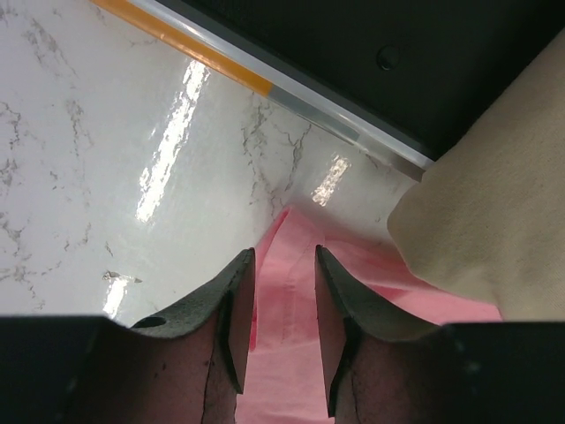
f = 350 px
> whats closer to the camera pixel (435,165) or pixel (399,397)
pixel (399,397)
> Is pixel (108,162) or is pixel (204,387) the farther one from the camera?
pixel (108,162)
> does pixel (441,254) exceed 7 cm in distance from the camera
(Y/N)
Y
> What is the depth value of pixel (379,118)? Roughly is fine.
12 cm
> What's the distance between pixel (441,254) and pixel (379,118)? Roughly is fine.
6 cm
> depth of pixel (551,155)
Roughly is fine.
11 cm
